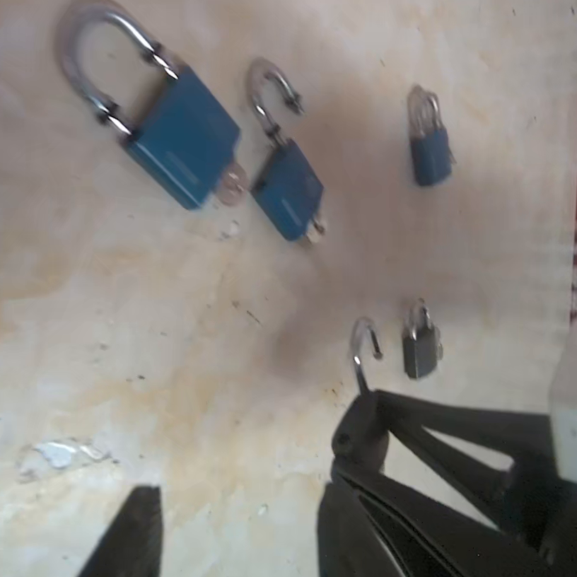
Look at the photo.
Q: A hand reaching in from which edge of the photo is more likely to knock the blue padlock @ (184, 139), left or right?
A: left
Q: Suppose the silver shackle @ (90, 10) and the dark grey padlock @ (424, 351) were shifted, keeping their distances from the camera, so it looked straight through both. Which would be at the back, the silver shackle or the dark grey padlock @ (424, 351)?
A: the dark grey padlock
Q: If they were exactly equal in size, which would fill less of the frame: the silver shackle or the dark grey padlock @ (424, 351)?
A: the dark grey padlock
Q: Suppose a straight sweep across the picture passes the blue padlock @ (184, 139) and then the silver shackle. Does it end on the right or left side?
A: left
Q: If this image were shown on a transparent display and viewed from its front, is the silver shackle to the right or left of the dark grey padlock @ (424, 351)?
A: left
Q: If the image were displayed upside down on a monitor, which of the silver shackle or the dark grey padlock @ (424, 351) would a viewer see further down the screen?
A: the silver shackle
